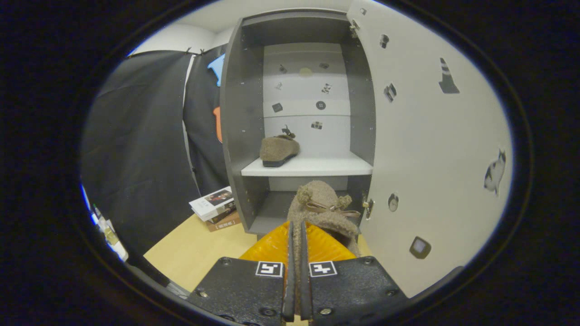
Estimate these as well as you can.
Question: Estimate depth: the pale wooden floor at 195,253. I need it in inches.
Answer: The pale wooden floor at 195,253 sits about 13.4 inches away.

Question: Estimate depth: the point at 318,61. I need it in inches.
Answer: The point at 318,61 sits about 18.6 inches away.

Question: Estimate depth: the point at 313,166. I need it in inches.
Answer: The point at 313,166 sits about 15.0 inches away.

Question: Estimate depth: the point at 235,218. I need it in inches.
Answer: The point at 235,218 sits about 22.5 inches away.

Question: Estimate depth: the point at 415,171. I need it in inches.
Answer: The point at 415,171 sits about 6.3 inches away.

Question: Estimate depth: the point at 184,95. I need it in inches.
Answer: The point at 184,95 sits about 29.1 inches away.

